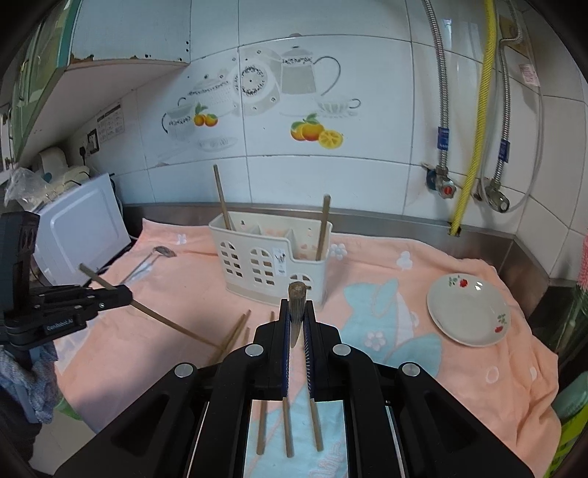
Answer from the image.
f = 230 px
1. Need depth of pixel <293, 241> from the camera. I need it in millimetres.
376 mm
2. Need depth of pixel <116, 267> from the camera. I need it in millimetres.
462 mm
3. Need depth of pixel <308, 128> from the camera. I need it in millimetres.
381 mm
4. Need depth of pixel <484, 259> from the camera. I need it in millimetres.
384 mm
